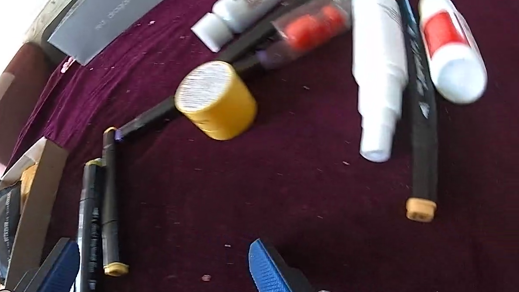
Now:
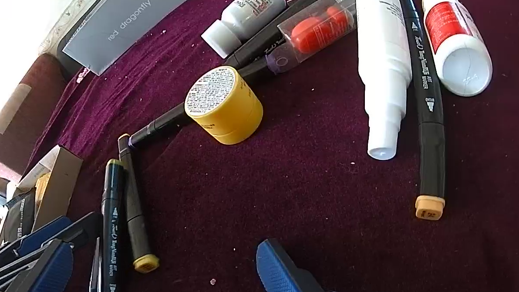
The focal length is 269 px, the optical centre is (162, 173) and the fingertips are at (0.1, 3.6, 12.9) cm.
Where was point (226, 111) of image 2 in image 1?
[220, 107]
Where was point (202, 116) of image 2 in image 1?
[195, 111]
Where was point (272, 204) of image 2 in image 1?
[265, 201]
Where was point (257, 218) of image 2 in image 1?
[250, 215]
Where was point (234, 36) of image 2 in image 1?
[227, 31]
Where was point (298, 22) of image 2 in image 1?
[293, 20]
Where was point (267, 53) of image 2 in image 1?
[261, 49]
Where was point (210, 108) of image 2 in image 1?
[203, 103]
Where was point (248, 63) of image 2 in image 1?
[240, 58]
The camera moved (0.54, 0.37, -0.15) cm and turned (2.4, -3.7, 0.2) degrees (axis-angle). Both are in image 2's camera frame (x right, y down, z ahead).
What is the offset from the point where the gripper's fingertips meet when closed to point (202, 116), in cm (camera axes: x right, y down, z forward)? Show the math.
Same point in image 1: (195, 111)
Lens distortion: small
With the camera's turn undone = (195, 111) rotated by (-2.4, 3.7, -0.2) degrees = (212, 122)
Disparity in x = 212 - 202 = 10 px
Pixels from centre = 212 - 162 = 50 px
Depth = (focal length × move right - pixels from centre × move ahead) / disparity = (269 × 0.54 - 50 × (-0.15)) / 10 = (145.26 - (-7.5)) / 10 = 152.76 / 10 = 15.3 cm
Right of the camera = (x - centre x) × depth / focal length = (202 - 162) × 15.3 / 269 = 2.3 cm
Down from the camera = (y - centre y) × depth / focal length = (116 - 173) × 15.3 / 269 = -3.2 cm
From the fingertips = (right, down, depth) - fingertips = (2.3, -3.2, 15.3) - (0.1, 3.6, 12.9) = (2.2, -6.8, 2.4) cm
Between the fingers? no
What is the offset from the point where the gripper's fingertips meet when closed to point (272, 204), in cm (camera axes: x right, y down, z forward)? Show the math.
Same point in image 1: (265, 201)
Lens distortion: small
With the camera's turn undone = (265, 201) rotated by (-2.4, 3.7, -0.2) degrees = (286, 213)
Disparity in x = 286 - 272 = 14 px
Pixels from centre = 286 - 162 = 124 px
Depth = (focal length × move right - pixels from centre × move ahead) / disparity = (269 × 0.54 - 124 × (-0.15)) / 14 = (145.26 - (-18.6)) / 14 = 163.86 / 14 = 11.7 cm
Right of the camera ≈ 5.1 cm
Down from the camera ≈ 1.5 cm
From the fingertips = (right, down, depth) - fingertips = (5.1, 1.5, 11.7) - (0.1, 3.6, 12.9) = (5.0, -2.1, -1.2) cm
Between the fingers? no
